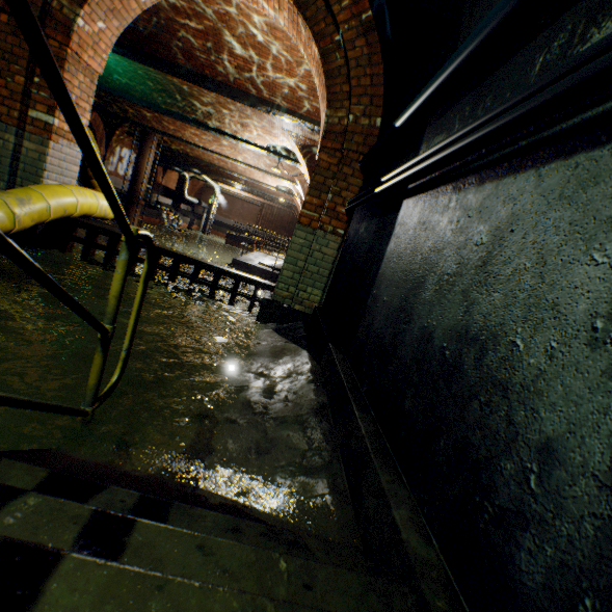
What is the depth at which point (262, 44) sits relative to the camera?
22.6ft

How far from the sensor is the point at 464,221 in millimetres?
1440

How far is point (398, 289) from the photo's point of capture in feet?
6.43

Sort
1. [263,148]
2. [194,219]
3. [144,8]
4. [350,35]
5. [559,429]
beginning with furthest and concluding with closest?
[194,219] → [263,148] → [144,8] → [350,35] → [559,429]

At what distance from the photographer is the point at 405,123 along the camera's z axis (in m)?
2.60

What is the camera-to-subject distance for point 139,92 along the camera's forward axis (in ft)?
41.5

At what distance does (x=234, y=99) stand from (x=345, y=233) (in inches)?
275

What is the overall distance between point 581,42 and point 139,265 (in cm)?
630

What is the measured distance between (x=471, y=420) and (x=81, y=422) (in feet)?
6.05

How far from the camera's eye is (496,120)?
1182mm

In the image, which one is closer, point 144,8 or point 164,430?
point 164,430

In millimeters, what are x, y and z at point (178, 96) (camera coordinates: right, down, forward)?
(-4551, -7464, 11976)

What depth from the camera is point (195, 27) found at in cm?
711

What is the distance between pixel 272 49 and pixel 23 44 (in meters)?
4.62

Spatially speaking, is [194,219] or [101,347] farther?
[194,219]

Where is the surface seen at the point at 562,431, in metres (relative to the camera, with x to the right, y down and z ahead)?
(0.56, 0.27, 0.72)

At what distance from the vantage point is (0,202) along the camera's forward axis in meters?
3.39

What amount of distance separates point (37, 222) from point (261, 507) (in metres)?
4.21

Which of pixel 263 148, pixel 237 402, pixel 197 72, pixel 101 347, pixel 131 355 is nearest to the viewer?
pixel 101 347

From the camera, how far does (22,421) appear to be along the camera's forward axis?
1.83 m

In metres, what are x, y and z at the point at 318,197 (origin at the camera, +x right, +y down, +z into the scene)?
(0.16, -1.43, 4.43)

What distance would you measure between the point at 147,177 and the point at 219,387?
72.0ft

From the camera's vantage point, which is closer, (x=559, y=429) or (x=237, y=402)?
(x=559, y=429)
